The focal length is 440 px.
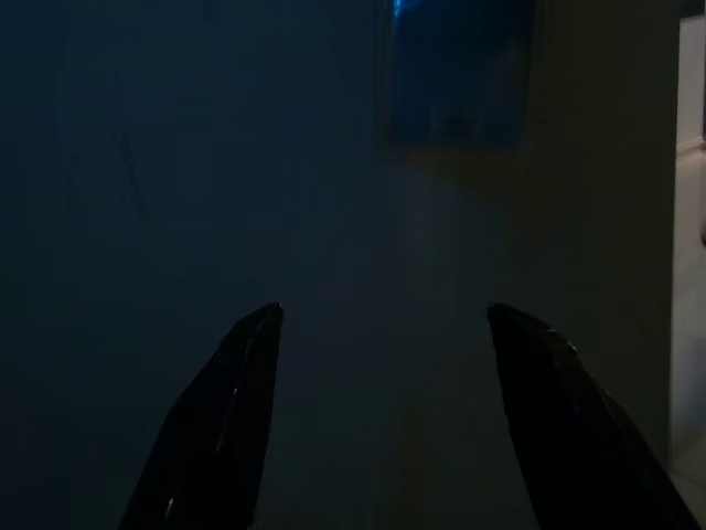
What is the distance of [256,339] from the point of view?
3.44 inches

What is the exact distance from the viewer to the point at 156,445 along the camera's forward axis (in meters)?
0.068

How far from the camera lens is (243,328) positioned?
9.1 cm
